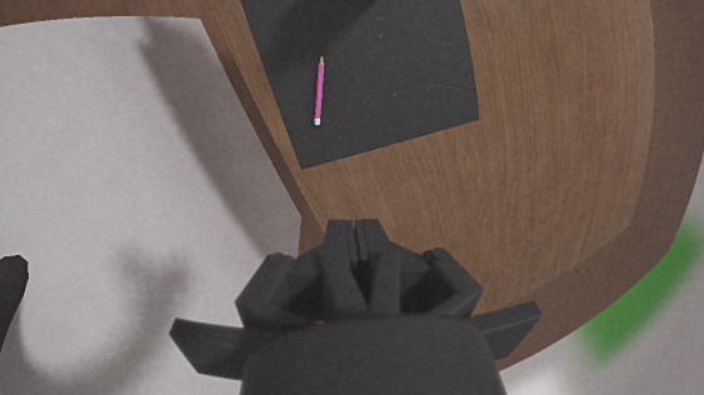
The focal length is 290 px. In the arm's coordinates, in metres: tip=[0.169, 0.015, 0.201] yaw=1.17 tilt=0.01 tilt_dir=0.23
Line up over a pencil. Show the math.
Pencil: pixel (319, 91)
Spot straight below the gripper: (329, 89)
Error right in the picture ≈ -0.012 m
Error up in the picture ≈ -0.002 m
Picture right, in the arm's axes = (cos(yaw), sin(yaw)) = (cos(1.17), sin(1.17)) = (0.390, 0.921)
Picture up, in the arm's axes = (-sin(yaw), cos(yaw)) = (-0.921, 0.390)
Move = error right * picture right + error up * picture up = -0.012 * (0.390, 0.921) + (-0.002) * (-0.921, 0.390) = (-0.003, -0.012) m
Goal = tip + move = (0.169, 0.015) + (-0.003, -0.012) = (0.166, 0.003) m
Distance to move = sqrt((-0.003)^2 + (-0.012)^2) = 0.012 m
Lined up already (within 0.02 m)? 0.012 < 0.02, so yes
